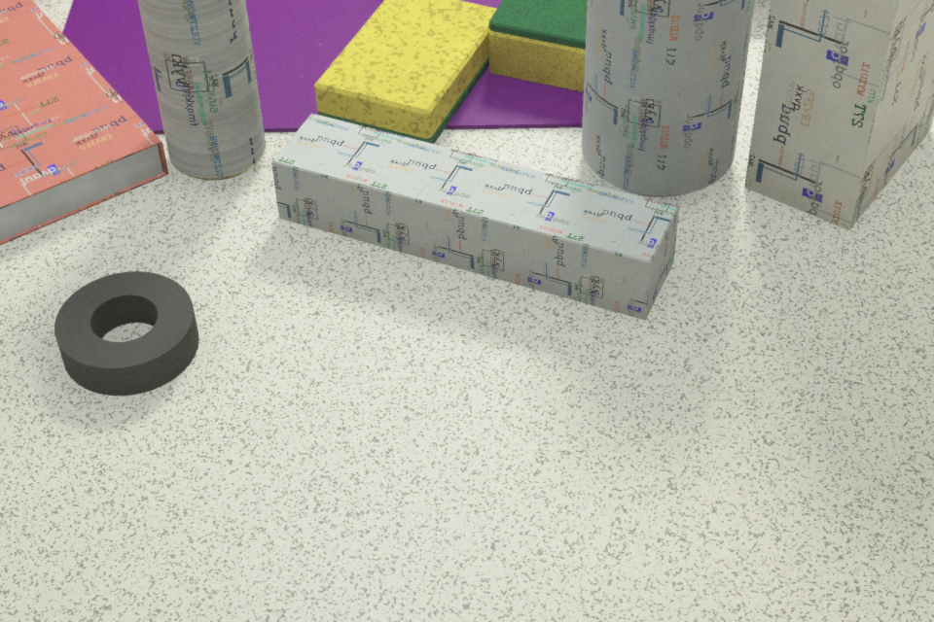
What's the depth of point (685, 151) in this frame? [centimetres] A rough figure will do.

78 cm.

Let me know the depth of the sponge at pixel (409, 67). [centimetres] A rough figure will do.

85 cm.

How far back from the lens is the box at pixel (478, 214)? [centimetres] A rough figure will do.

74 cm.

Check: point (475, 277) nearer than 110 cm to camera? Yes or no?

Yes.

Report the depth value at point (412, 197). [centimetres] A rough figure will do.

75 cm.

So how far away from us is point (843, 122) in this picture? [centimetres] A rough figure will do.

75 cm.

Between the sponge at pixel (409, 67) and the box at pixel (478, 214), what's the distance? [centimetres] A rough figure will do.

14 cm.

